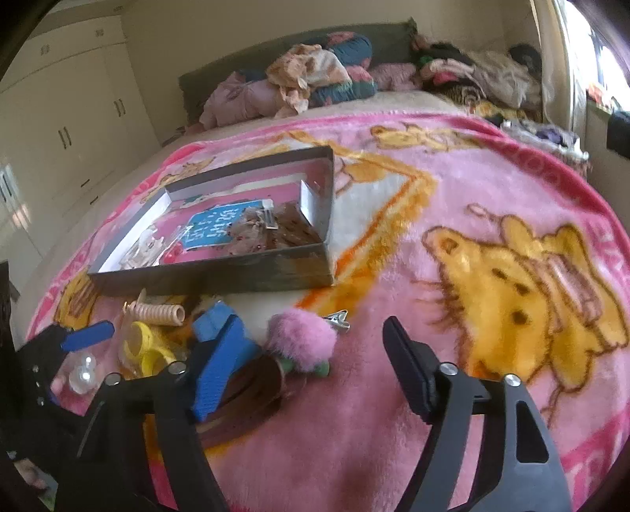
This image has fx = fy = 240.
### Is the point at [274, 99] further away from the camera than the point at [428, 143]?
yes

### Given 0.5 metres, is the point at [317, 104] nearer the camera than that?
no

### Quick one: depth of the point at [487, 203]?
0.207 metres or so.

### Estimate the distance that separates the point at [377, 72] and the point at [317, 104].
About 0.645 metres, straight-line.

